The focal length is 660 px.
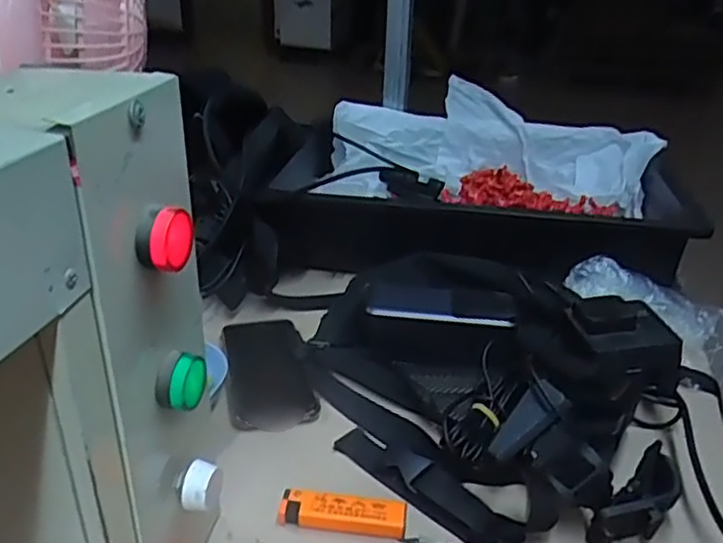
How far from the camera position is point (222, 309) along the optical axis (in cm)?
64.8

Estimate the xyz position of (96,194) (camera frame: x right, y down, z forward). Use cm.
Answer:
(-10.1, -2.9, 24.8)

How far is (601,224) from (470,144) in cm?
31.9

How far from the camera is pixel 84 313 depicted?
0.830ft

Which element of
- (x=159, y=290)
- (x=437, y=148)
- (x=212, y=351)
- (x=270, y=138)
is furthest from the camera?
(x=437, y=148)

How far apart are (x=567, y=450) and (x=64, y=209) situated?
0.346m

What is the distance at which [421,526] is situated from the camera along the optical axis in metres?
0.424

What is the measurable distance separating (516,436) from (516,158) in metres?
0.519

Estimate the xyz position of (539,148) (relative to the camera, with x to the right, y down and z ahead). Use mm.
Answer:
(229, -158, 861)

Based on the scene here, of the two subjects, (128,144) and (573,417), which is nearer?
(128,144)

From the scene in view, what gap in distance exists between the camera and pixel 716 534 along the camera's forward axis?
425 mm

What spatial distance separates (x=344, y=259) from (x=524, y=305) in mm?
194

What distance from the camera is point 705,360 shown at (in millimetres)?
598

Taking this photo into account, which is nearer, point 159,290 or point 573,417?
point 159,290

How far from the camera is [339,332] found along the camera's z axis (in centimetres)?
58.5

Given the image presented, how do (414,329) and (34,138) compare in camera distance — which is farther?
(414,329)

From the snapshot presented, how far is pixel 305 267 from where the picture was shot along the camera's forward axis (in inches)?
28.28

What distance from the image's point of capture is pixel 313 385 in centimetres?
55.1

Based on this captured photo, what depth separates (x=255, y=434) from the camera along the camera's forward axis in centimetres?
49.9

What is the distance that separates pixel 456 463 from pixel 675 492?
136 millimetres

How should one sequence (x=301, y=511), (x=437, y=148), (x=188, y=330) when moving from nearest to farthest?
(x=188, y=330) → (x=301, y=511) → (x=437, y=148)

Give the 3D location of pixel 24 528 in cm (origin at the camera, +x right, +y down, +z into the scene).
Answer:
(-16.1, 12.3, 31.2)

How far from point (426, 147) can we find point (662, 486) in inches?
23.83
